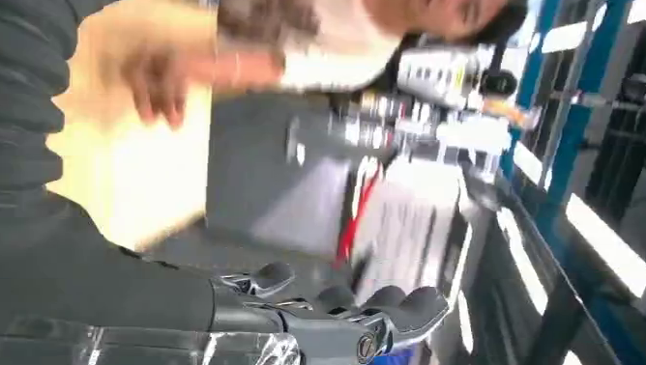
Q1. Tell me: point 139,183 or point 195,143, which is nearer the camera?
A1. point 139,183

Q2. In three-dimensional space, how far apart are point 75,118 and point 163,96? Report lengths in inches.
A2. 4.4

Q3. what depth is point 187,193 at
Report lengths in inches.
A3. 29.3

